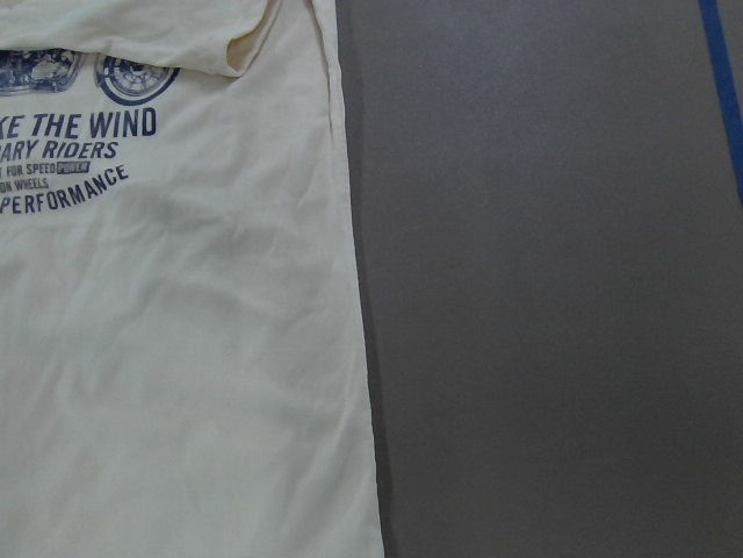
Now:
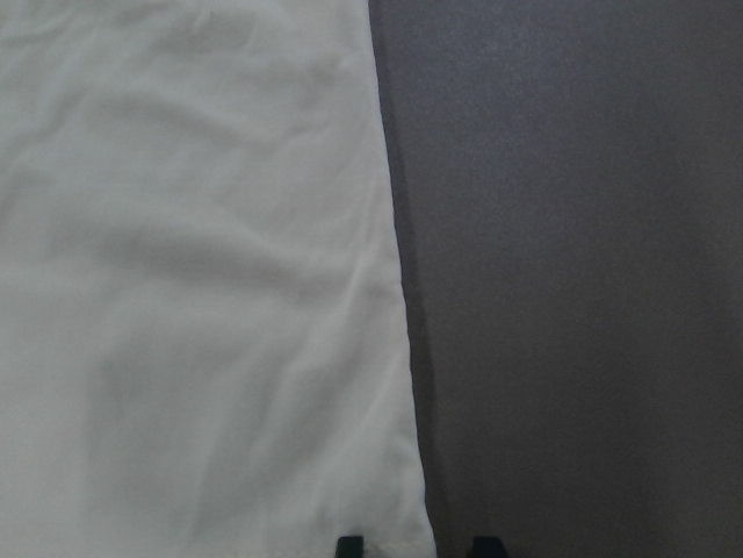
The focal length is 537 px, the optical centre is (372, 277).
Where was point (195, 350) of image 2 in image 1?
[242, 467]
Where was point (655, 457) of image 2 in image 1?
[525, 539]
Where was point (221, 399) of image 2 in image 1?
[259, 499]
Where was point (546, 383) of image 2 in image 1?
[461, 490]
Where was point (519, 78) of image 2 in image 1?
[453, 277]
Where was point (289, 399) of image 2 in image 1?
[301, 500]
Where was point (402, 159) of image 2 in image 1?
[373, 336]
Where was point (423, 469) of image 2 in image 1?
[383, 544]
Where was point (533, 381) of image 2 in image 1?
[453, 490]
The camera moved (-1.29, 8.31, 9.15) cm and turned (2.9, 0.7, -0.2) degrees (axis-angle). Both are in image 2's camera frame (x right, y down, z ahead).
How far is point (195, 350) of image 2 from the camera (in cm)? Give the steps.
Same point in image 1: (242, 467)
Lens distortion: small
Without the rotation = (242, 467) rotated by (-2.9, -0.7, 0.2) degrees = (232, 498)
Parallax in y = 498 - 350 = 148 px
Pixels from centre = 498 - 277 = 221 px
Depth = (focal length * move down - pixels from centre * move ahead) / parallax = (537 * 8.31 - 221 * 9.15) / 148 = (4462.47 - 2022.15) / 148 = 2440.32 / 148 = 16.5 cm
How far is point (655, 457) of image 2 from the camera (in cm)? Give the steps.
Same point in image 1: (525, 539)
Lens distortion: small
Without the rotation = (525, 539) rotated by (-2.9, -0.7, 0.2) degrees = (521, 573)
Parallax in x = 521 - 655 = -134 px
Pixels from centre = 521 - 372 = 149 px
Depth = (focal length * move right - pixels from centre * move ahead) / parallax = (537 * (-1.29) - 149 * 9.15) / (-134) = (-692.73 - 1363.35) / (-134) = -2056.08 / (-134) = 15.3 cm
